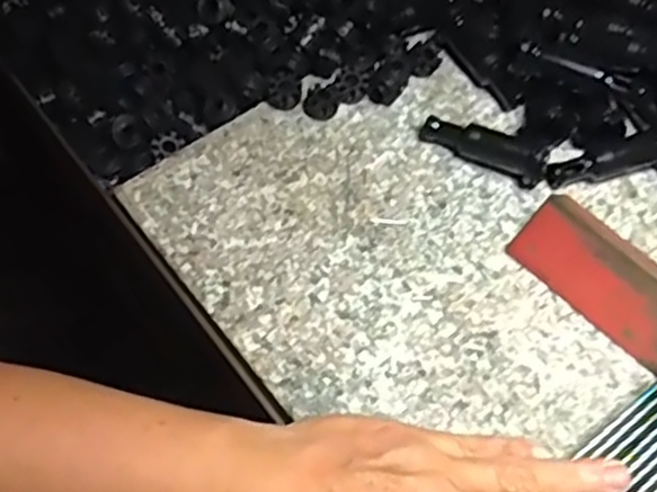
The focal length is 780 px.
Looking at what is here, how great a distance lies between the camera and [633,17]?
17.62 inches

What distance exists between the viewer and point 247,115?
437 mm

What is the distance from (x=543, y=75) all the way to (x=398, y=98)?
0.262 ft

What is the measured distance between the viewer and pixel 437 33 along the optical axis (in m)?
0.47

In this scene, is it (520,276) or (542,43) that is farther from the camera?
(542,43)

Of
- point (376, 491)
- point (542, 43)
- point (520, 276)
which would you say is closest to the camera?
point (376, 491)

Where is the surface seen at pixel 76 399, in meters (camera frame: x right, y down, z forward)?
(-0.102, 0.062, 0.308)

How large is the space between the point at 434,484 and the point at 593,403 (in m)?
0.10

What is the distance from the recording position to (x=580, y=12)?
45.0 cm

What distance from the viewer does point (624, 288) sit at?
372 millimetres

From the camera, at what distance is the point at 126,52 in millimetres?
440

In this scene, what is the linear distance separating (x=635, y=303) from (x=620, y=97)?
119 millimetres

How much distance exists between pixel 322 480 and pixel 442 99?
0.24 m

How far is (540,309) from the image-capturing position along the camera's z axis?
388mm

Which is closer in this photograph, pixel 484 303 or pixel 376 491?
pixel 376 491

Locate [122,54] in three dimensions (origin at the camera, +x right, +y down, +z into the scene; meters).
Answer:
(-0.118, -0.109, 0.440)

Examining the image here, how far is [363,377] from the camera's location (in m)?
0.36

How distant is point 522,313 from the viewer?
1.265 ft

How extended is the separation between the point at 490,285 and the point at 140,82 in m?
0.23

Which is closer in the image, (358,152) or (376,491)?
(376,491)

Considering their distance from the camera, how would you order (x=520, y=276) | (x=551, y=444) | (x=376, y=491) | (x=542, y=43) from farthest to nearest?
(x=542, y=43) > (x=520, y=276) > (x=551, y=444) > (x=376, y=491)

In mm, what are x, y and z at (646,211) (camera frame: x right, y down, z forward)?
(165, -18, 421)

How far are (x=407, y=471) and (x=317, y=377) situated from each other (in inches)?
2.73
